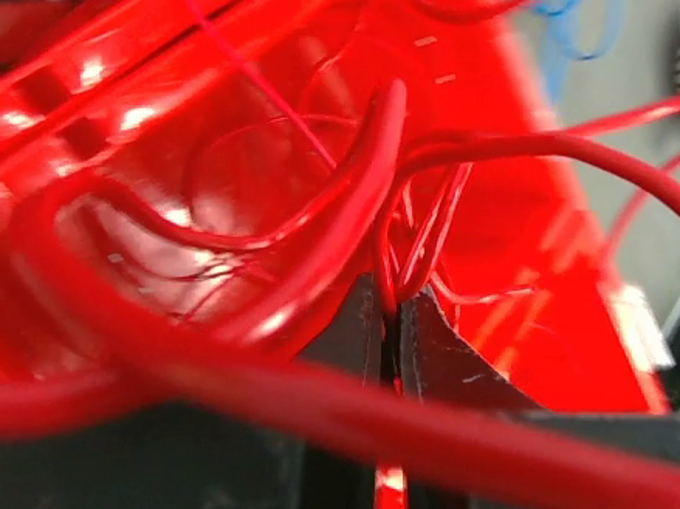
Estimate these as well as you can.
Q: farther from camera: the spot at pixel (118, 107) or the spot at pixel (203, 285)?
A: The spot at pixel (203, 285)
Q: farther from camera: the spot at pixel (104, 84) or the spot at pixel (152, 181)?
A: The spot at pixel (152, 181)
Q: farther from camera: the spot at pixel (538, 373) or the spot at pixel (231, 88)?
A: The spot at pixel (538, 373)
Q: Is the spot at pixel (539, 189) nearer than 18 inches to the camera or not? Yes or no?
A: Yes
Q: How far is the spot at pixel (152, 181) located from the spot at pixel (104, 84)? (in inches)
A: 3.4 inches
Q: dist the spot at pixel (539, 189) to the spot at pixel (203, 285)? (in inches)
A: 4.7 inches
